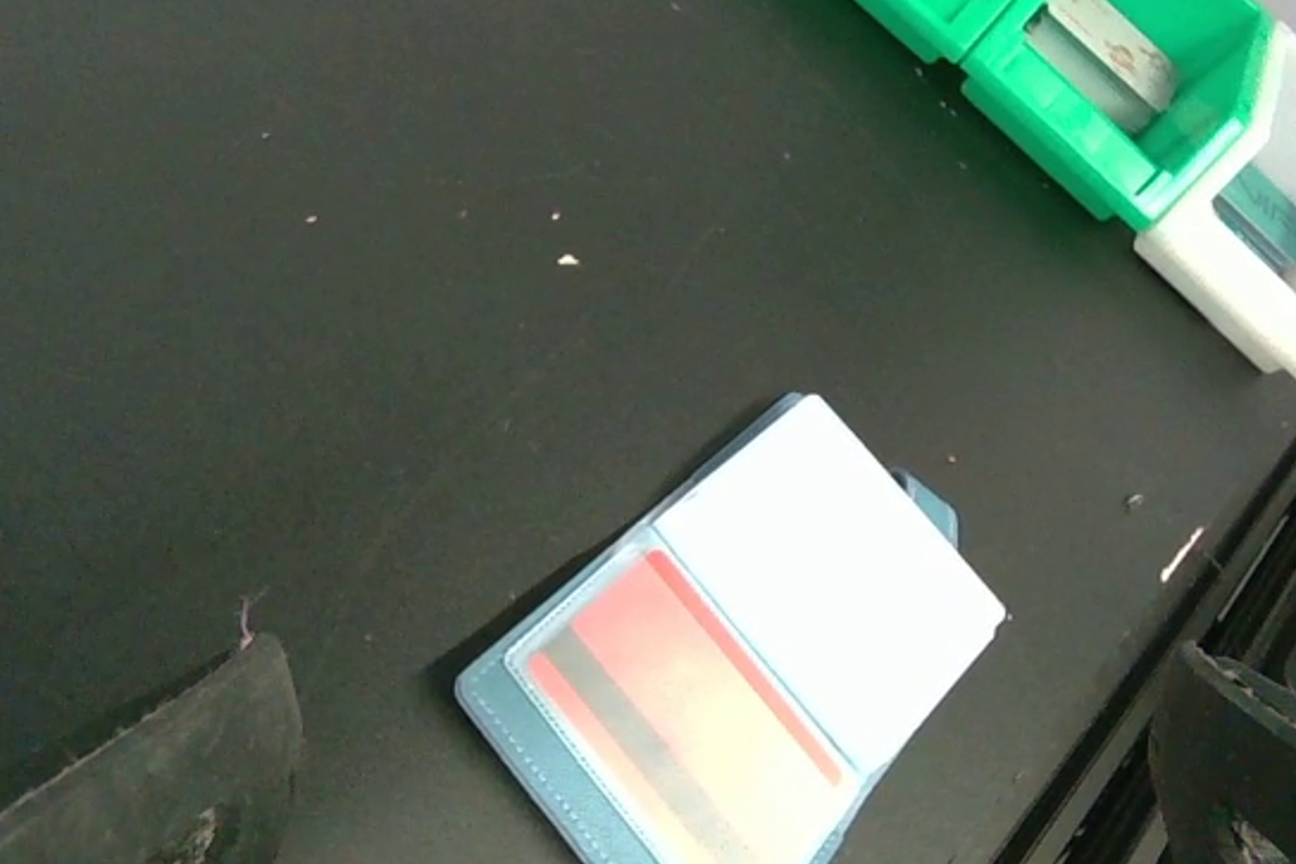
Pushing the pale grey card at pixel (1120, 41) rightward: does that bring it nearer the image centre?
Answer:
No
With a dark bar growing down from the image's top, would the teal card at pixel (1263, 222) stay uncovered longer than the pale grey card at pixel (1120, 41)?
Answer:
Yes
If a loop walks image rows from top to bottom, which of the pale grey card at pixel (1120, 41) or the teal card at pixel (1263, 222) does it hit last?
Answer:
The teal card
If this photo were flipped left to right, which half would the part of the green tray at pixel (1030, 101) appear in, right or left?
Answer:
Left
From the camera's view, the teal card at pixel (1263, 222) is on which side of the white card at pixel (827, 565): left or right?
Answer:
Right
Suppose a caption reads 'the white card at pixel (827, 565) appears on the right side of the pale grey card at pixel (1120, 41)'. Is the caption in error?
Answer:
Yes
